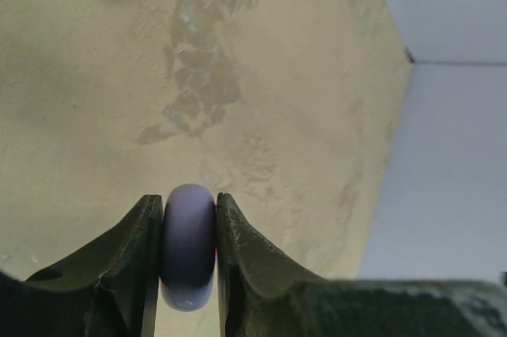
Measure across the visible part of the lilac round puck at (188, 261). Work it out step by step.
Actual size ~ 4.3 cm
Edges: (188, 184), (188, 310)
Apparent size = 310 - 184 = 126 px
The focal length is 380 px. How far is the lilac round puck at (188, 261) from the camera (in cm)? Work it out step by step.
Distance from the camera = focal length * actual size / apparent size = 380 * 4.3 / 126 = 13.0 cm
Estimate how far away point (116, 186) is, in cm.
24.9
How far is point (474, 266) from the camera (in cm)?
60.7
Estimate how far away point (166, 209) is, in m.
0.13
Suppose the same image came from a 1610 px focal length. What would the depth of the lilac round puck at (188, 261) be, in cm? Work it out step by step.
Distance from the camera = focal length * actual size / apparent size = 1610 * 4.3 / 126 = 54.9 cm
